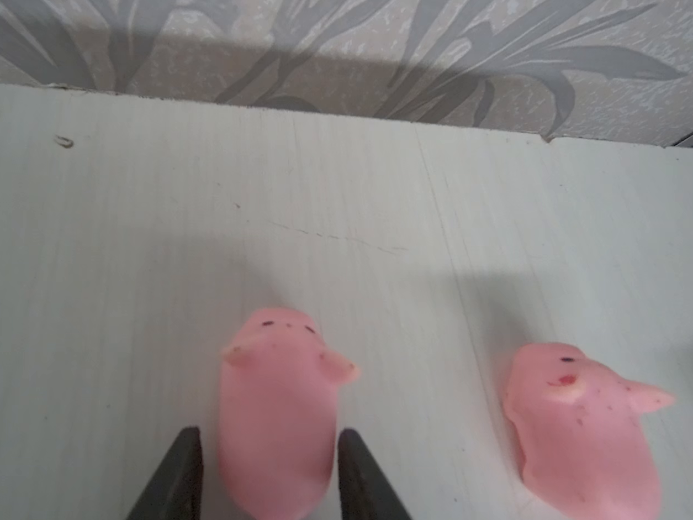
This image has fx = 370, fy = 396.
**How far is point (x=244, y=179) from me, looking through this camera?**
Around 0.13 m.

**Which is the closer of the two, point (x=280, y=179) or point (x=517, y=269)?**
Point (x=280, y=179).

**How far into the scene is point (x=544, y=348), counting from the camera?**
Around 0.13 m.

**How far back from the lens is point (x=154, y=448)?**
Around 0.09 m.

